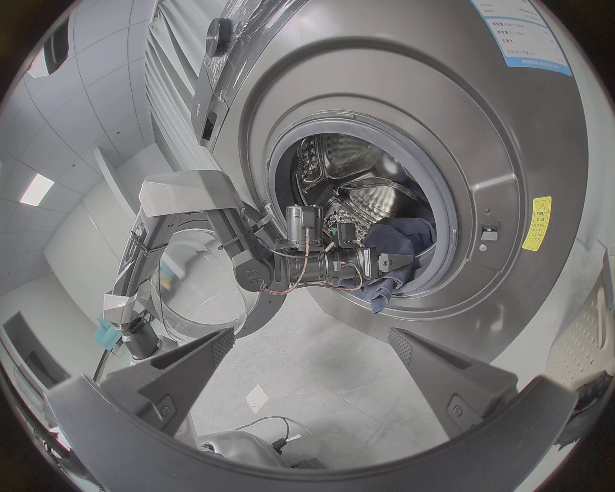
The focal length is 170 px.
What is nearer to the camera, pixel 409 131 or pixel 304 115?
pixel 409 131

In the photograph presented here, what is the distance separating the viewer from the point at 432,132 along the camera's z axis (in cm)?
9.9

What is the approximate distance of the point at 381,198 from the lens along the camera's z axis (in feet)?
1.618

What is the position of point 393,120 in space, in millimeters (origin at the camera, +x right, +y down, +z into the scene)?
(74, -108, 113)

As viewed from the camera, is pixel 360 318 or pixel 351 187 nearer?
pixel 360 318

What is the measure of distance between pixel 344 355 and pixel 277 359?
295mm

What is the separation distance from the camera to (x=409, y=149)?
0.119 metres

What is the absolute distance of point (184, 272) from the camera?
0.360 metres

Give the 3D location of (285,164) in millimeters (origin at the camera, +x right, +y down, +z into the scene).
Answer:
(-38, -138, 268)

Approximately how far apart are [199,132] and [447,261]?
0.524 metres

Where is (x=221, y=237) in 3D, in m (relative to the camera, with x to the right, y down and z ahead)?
(-0.121, -0.011, 0.220)

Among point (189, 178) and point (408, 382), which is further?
point (408, 382)

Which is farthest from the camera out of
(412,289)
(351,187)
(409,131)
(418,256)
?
(351,187)

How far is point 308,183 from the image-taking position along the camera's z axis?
56.4cm

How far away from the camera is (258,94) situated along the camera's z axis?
16.6cm

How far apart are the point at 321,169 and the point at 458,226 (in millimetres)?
508

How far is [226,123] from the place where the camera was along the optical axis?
23.6cm

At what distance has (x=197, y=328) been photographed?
1.376 feet

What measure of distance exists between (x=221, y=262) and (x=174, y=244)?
0.124 m

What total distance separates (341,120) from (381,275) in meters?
0.224

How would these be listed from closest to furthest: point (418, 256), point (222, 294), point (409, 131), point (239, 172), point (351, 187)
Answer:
point (409, 131) → point (418, 256) → point (239, 172) → point (222, 294) → point (351, 187)

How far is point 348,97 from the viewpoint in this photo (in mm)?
121

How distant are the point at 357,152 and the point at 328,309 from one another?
1.822 ft
